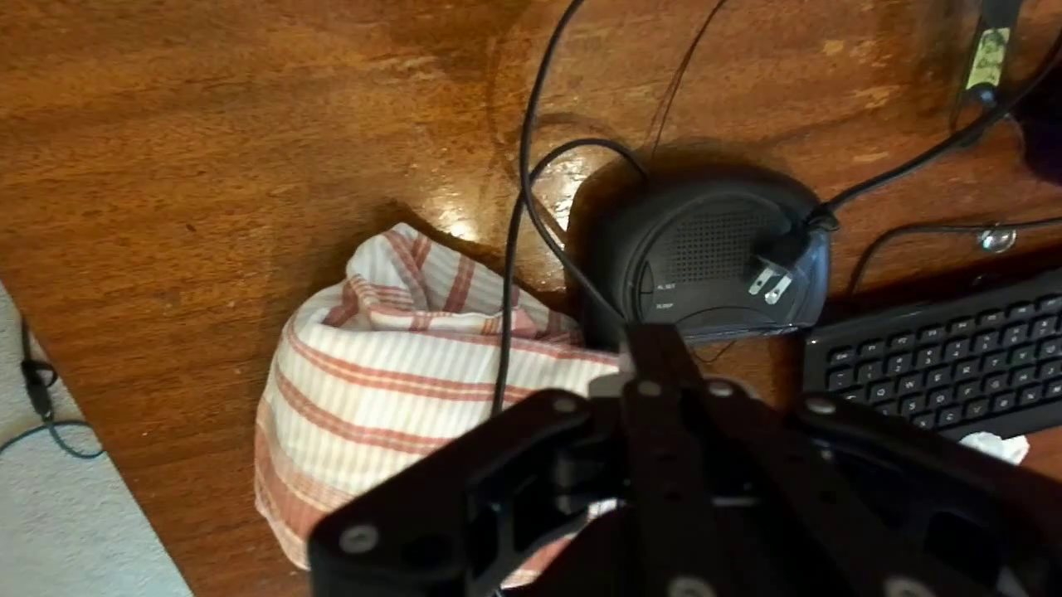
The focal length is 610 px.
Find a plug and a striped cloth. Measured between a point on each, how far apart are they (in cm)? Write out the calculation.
Plug: pixel (783, 254), depth ≈ 29.2 cm
Striped cloth: pixel (385, 359), depth ≈ 27.7 cm
Offset across the image ≈ 19.4 cm
Depth offset = 29.2 - 27.7 = 1.5 cm
Total distance = sqrt(offset across the image^2 + depth offset^2) = sqrt(19.4^2 + 1.5^2) = 19.5 cm
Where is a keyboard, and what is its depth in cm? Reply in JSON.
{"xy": [949, 363], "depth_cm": 38.5}
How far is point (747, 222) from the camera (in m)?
0.303
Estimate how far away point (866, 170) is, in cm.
34.9
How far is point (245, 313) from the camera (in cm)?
34.4
